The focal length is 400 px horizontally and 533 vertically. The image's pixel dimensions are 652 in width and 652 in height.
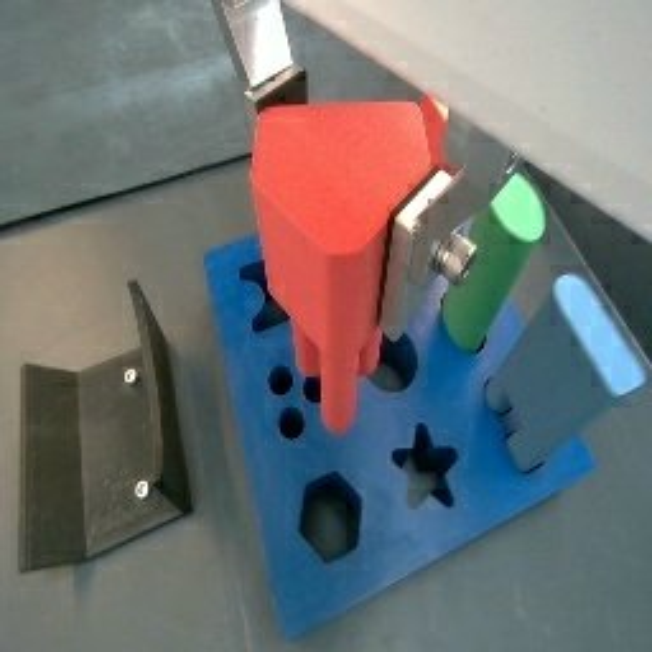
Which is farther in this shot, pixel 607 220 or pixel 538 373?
pixel 607 220

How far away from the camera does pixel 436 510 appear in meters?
0.261

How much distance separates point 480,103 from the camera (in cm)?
7.1

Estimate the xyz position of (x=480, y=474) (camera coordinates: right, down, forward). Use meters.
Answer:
(0.110, 0.076, 0.270)

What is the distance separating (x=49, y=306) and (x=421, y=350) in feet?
1.126

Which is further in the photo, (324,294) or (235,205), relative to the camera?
(235,205)

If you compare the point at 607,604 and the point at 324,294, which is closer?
the point at 324,294

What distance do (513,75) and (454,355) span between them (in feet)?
0.836

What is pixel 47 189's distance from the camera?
0.410 metres

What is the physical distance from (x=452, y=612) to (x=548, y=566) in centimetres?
8.0

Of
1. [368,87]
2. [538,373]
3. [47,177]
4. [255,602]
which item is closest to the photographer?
[538,373]

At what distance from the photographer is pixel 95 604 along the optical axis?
0.924ft

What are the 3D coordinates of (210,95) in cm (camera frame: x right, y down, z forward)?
(-11.8, -18.8, 42.9)

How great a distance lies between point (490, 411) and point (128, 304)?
325 millimetres

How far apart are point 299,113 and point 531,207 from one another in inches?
6.35

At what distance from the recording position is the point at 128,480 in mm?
308

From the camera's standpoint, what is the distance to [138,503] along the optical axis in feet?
0.991

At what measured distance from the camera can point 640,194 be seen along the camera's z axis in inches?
2.37

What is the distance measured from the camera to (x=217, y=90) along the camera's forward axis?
0.430 m

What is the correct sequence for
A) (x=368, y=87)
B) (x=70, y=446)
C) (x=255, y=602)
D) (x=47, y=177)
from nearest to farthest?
(x=255, y=602)
(x=70, y=446)
(x=47, y=177)
(x=368, y=87)

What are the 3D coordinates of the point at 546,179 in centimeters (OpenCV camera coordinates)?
(24.9, -12.0, 43.0)

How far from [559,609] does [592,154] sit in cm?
31.0

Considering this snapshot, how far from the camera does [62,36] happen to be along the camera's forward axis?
0.393 metres
